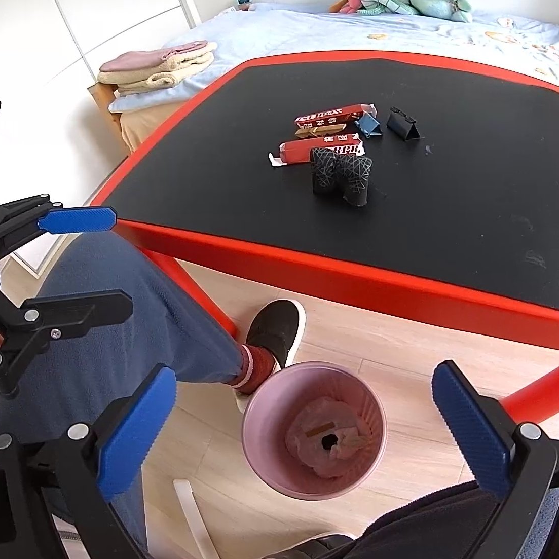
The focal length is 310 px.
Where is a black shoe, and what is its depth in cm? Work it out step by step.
Pixel: (277, 327)
Edges: (252, 321), (301, 339)
Size in the image = sqrt((301 - 252)**2 + (339 - 321)**2) = 52 px
Physical size ~ 11.7 cm
Depth = focal length * physical size / size in the image = 310 * 11.7 / 52 = 69.8 cm
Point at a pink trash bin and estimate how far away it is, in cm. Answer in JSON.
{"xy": [295, 386], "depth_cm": 49.7}
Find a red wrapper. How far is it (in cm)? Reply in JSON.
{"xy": [345, 114], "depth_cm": 31.5}
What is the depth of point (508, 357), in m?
0.57
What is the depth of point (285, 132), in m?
0.34
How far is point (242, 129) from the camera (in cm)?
36.8
